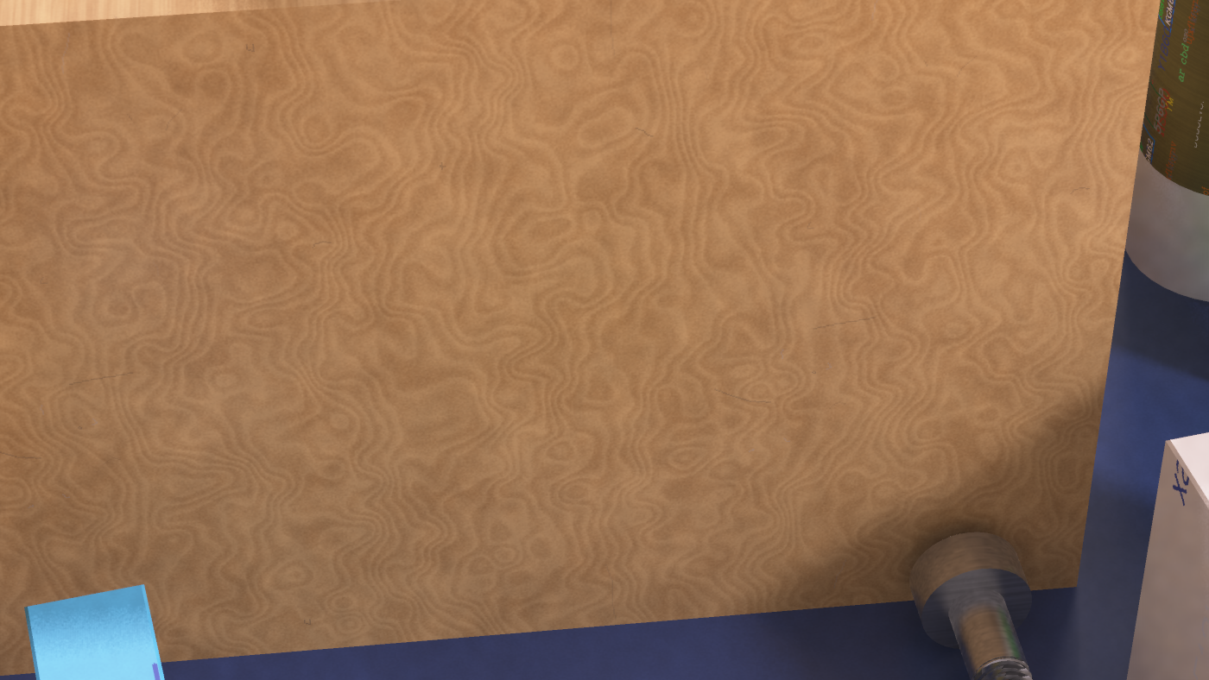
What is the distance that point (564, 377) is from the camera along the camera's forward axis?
736mm

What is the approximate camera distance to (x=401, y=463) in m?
0.749

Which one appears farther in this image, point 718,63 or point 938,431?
point 938,431

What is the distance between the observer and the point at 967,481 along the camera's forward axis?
2.544 ft

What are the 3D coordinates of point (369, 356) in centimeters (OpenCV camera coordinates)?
(-5.9, 0.4, 72.4)

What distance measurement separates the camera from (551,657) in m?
0.786

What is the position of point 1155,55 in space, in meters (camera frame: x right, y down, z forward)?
(0.166, -0.085, 0.871)

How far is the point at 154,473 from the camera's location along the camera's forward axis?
0.741 metres

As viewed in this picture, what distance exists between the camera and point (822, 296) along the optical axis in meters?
0.728

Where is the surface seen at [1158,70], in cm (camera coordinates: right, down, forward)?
(16.6, -8.1, 87.0)

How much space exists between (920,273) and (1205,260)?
0.644 ft

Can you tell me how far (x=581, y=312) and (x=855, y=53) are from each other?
9.8cm

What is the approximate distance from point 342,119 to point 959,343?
0.174 metres

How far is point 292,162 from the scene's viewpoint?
0.683 meters

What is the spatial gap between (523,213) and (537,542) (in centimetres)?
11.1

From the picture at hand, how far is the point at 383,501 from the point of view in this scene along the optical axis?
0.756 m

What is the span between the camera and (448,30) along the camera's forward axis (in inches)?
26.15

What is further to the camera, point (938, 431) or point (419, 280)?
point (938, 431)

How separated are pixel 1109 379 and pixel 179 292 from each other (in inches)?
12.09

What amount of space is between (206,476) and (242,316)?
2.12 inches

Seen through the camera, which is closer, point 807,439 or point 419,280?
point 419,280
